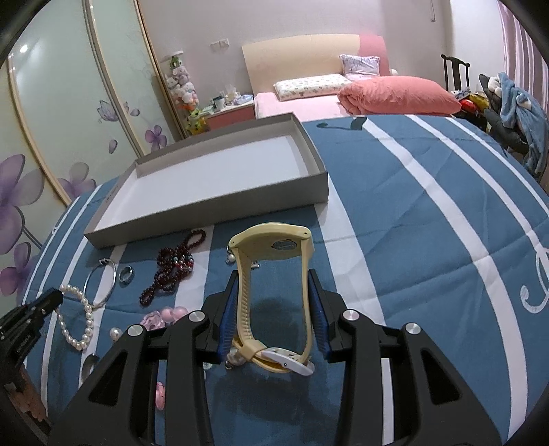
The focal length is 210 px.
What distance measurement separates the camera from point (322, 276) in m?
0.153

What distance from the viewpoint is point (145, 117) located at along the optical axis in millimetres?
1408

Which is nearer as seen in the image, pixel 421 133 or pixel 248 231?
pixel 248 231

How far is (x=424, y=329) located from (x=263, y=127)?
1.170ft

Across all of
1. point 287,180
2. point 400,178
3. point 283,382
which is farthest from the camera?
point 400,178

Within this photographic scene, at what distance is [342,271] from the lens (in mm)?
152

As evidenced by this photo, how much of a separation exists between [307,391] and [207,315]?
0.083 metres

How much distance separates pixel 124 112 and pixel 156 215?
1538 millimetres

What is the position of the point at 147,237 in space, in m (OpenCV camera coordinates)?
(-0.151, 0.017, 0.221)

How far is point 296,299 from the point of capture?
144 mm

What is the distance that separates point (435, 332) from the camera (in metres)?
0.099

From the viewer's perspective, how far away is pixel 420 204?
0.584 feet

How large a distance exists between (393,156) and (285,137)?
17.4cm

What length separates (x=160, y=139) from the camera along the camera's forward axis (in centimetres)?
165.0

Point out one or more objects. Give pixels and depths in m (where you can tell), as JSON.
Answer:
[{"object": "grey shallow tray", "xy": [206, 213], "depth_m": 0.202}, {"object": "pearl bracelet", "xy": [89, 317]}, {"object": "cream-yellow watch", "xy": [275, 244], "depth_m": 0.115}]

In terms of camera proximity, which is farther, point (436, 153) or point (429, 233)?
point (436, 153)

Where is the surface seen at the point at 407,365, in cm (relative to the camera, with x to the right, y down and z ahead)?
(4.4, 4.7, 4.7)

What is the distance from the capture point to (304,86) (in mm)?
1478
